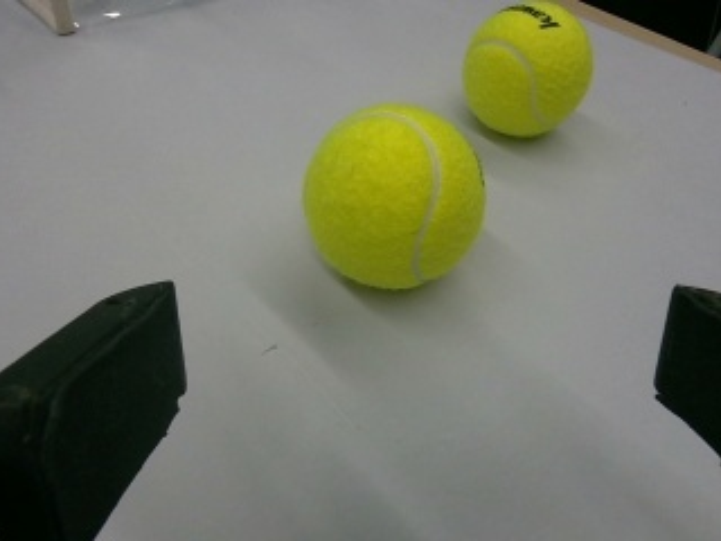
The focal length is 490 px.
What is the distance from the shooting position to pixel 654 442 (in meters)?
0.162

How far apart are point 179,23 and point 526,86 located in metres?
0.236

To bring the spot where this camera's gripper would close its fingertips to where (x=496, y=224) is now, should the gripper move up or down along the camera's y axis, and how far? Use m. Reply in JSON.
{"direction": "up", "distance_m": 0.028}

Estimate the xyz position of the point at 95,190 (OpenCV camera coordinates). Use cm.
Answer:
(-11.7, -3.6, 22.1)

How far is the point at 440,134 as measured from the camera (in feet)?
0.514

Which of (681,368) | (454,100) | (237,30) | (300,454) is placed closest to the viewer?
(681,368)

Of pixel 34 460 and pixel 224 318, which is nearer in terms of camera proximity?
pixel 34 460

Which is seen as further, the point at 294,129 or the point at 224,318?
the point at 294,129

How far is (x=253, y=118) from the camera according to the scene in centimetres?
26.6

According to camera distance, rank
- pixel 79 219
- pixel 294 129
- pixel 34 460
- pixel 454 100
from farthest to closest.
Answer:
pixel 454 100, pixel 294 129, pixel 79 219, pixel 34 460

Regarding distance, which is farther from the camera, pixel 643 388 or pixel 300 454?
pixel 643 388

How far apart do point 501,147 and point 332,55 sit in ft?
0.430

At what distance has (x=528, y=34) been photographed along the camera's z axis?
22.6 cm

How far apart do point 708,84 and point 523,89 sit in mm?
199

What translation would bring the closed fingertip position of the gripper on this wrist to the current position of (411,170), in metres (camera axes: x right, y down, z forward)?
(0.003, -0.037, 0.037)

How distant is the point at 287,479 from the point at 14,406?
10.6 cm

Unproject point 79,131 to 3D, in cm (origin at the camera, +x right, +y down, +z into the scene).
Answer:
(-13.9, -6.9, 24.7)

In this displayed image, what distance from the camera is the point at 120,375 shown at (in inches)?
2.77

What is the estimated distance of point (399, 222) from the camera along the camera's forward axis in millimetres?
151

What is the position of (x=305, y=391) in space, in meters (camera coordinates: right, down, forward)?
(-0.018, 0.041, 0.166)

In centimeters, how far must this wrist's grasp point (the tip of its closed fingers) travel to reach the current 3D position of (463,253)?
6.4

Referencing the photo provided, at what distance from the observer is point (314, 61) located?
1.019 ft

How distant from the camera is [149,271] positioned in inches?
7.63

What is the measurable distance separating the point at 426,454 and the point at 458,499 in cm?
1.6

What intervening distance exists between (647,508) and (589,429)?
2.8cm

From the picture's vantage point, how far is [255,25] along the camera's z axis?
1.102ft

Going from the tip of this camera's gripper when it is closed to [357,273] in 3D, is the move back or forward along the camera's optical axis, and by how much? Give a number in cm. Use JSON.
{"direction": "forward", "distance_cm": 5.8}
